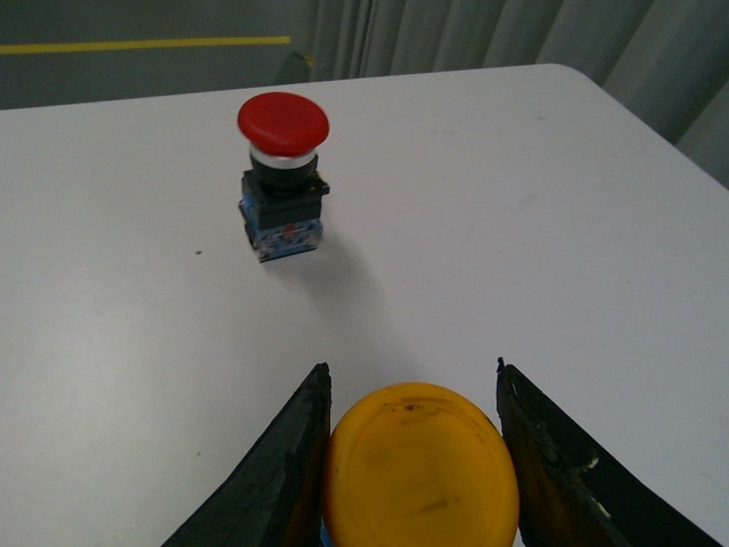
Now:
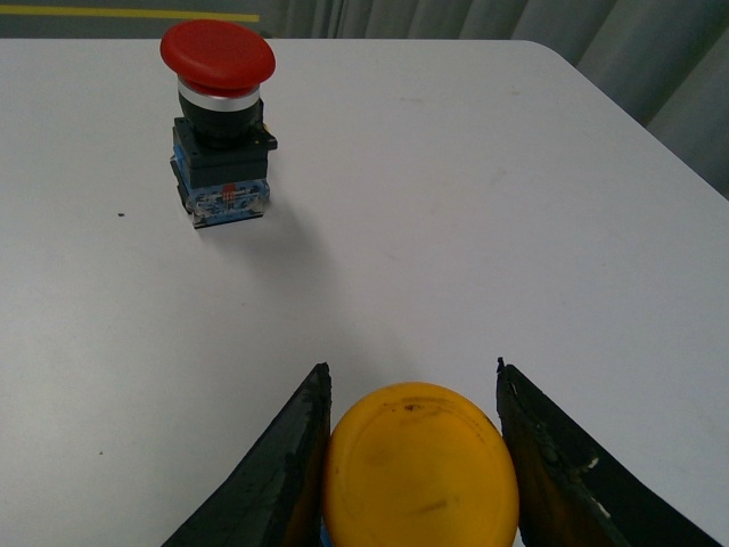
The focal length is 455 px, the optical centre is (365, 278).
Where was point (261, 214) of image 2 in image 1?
[315, 247]
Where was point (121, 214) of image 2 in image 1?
[198, 252]
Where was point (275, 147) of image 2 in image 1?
[327, 192]
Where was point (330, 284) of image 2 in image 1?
[378, 308]
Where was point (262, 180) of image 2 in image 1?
[316, 220]
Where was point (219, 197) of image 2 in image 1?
[281, 236]
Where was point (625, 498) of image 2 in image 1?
on the gripper
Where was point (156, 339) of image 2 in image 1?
[235, 359]
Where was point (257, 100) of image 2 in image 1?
[314, 156]
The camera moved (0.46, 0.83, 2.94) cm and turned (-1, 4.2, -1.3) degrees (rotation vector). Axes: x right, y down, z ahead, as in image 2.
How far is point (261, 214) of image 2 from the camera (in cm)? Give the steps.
Same point in image 1: (315, 247)
Lens distortion: small
Without the rotation = (315, 247) rotated by (1, -4.2, 1.3) degrees = (282, 237)
Parallax in y = 237 - 214 = 23 px
Pixels from centre = 237 - 278 = -41 px
Depth = (focal length * move down - pixels from centre * move ahead) / parallax = (455 * 0.83 - (-41) * 2.94) / 23 = (377.65 - (-120.54)) / 23 = 498.19 / 23 = 21.7 cm
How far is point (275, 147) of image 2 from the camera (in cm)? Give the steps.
Same point in image 1: (327, 192)
Lens distortion: small
Without the rotation = (327, 192) rotated by (1, -4.2, 1.3) degrees = (295, 182)
Parallax in y = 182 - 147 = 35 px
Pixels from centre = 182 - 278 = -96 px
Depth = (focal length * move down - pixels from centre * move ahead) / parallax = (455 * 0.83 - (-96) * 2.94) / 35 = (377.65 - (-282.24)) / 35 = 659.89 / 35 = 18.9 cm
